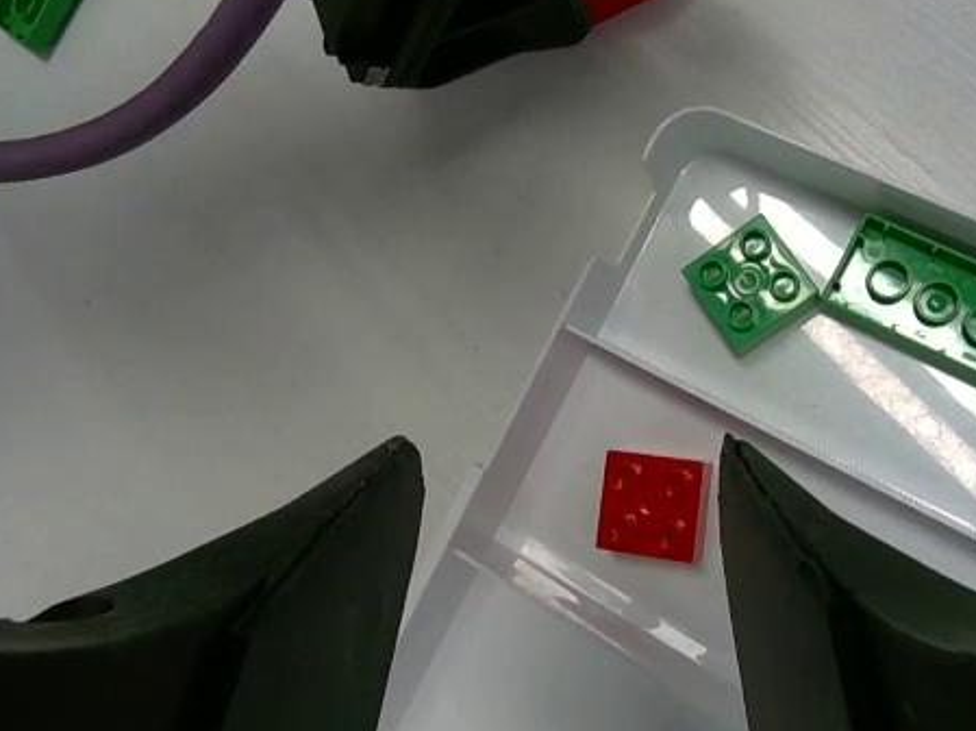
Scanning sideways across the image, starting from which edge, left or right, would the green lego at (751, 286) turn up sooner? right
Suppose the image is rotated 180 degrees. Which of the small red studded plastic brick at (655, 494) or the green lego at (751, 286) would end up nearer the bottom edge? the green lego
